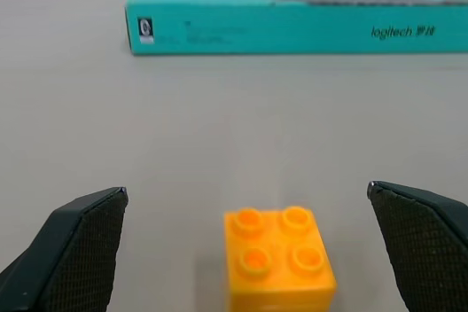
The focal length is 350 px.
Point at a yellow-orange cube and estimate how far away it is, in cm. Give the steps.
Position in the image: (276, 275)
Edge pixels: (228, 278), (334, 276)
Size in the image = sqrt((334 - 228)^2 + (278 - 276)^2) = 106 px
Real size ≈ 3.2 cm
Depth = focal length * real size / size in the image = 350 * 3.2 / 106 = 10.6 cm
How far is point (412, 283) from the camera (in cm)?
7.9
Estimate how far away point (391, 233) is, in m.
0.089
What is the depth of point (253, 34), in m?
0.308
